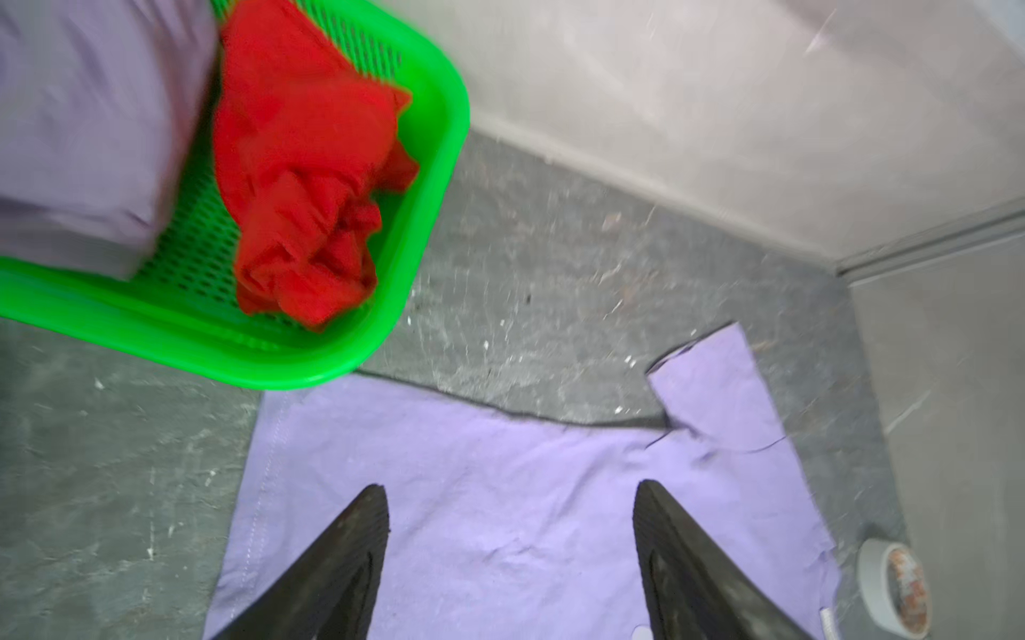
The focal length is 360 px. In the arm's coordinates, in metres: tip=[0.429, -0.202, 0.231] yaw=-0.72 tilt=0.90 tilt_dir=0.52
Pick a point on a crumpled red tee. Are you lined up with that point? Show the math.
Crumpled red tee: pixel (299, 183)
Spot straight below the gripper: (406, 475)
Gap right in the picture ≈ -0.088 m
Gap up in the picture ≈ 0.152 m
Picture right, in the arm's axes = (cos(yaw), sin(yaw)) = (cos(-0.72), sin(-0.72)) = (0.752, -0.659)
Picture up, in the arm's axes = (-sin(yaw), cos(yaw)) = (0.659, 0.752)
Move = gap right × picture right + gap up × picture up = -0.088 × (0.752, -0.659) + 0.152 × (0.659, 0.752) = (0.034, 0.172) m
New position = tip + move = (0.429, -0.202) + (0.034, 0.172) = (0.463, -0.030) m
Length of the move = √(0.034² + 0.172²) = 0.175 m
Lined up (within 0.02 m)? 0.175 ≥ 0.02, so no
